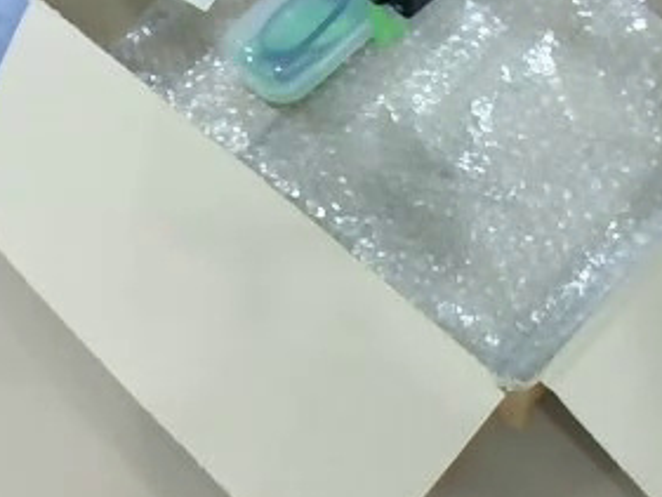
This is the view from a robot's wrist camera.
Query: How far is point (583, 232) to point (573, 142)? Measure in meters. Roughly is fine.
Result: 0.05 m
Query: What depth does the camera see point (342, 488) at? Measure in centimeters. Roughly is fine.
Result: 36 cm
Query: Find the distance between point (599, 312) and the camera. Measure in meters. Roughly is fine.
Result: 0.33 m
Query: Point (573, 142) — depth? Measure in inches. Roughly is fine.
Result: 18 in
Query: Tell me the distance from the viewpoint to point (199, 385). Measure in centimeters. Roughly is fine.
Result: 40 cm
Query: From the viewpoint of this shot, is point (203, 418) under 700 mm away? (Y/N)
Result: Y
